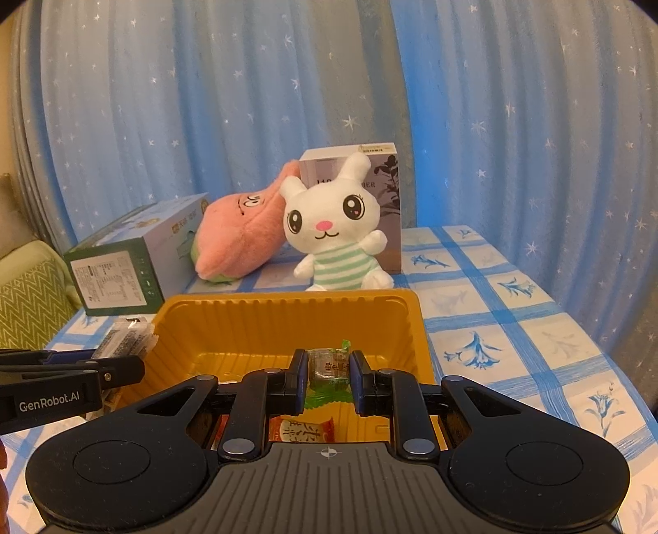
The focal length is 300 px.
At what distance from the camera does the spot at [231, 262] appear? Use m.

About 0.435 meters

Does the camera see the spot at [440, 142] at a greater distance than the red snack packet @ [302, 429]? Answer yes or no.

Yes

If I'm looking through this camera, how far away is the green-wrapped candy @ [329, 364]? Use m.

About 0.138 meters

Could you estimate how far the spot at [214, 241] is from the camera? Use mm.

About 437 millimeters

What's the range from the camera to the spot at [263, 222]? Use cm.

About 45.8 centimeters

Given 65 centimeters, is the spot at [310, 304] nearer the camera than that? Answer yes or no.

Yes

